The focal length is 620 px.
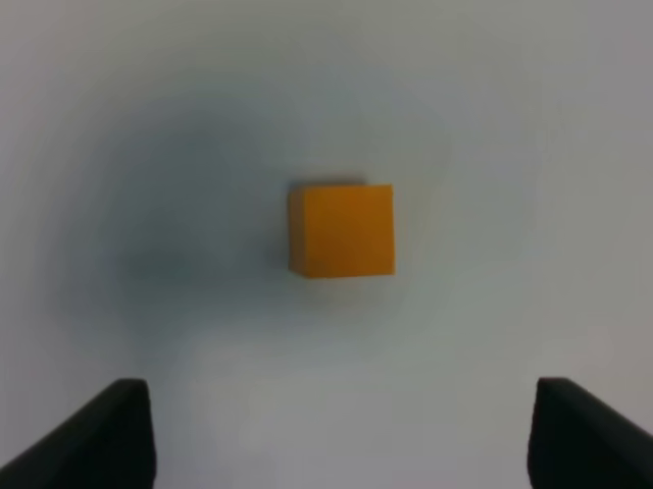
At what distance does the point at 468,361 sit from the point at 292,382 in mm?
85

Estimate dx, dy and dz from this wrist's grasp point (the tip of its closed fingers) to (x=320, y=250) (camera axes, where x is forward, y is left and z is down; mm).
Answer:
(124, 8, -29)

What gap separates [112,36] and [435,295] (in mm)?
180

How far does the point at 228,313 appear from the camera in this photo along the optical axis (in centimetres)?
26.8

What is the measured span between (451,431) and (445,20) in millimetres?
193

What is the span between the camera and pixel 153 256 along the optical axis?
26.2 centimetres

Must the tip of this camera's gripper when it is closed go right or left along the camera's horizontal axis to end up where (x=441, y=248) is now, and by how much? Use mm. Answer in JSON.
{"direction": "right", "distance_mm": 48}

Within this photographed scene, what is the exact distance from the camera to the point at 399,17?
0.287 metres

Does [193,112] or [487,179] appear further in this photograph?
[487,179]

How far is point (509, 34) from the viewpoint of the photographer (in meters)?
0.299

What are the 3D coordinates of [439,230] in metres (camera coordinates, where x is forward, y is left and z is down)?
(0.291, -0.050, -0.008)

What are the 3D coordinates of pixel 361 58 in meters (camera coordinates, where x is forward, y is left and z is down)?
(0.283, -0.013, -0.087)

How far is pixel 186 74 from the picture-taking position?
0.265 m

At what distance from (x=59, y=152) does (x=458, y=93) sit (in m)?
0.178

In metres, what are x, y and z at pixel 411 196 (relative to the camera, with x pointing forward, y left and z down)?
(0.287, -0.037, -0.024)

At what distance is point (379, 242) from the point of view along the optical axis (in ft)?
0.831

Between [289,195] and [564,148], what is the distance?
0.139 metres

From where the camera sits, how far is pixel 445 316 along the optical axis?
291 mm

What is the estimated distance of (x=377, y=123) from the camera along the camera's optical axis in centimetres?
28.4

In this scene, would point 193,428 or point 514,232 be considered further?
point 514,232

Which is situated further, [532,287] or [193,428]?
[532,287]

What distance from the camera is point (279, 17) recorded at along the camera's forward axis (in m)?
0.275

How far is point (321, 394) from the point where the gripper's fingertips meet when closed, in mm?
158

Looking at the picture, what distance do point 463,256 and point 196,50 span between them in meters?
0.152

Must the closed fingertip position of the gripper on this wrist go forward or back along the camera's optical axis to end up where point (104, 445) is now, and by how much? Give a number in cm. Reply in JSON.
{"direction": "back", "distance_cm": 2.6}
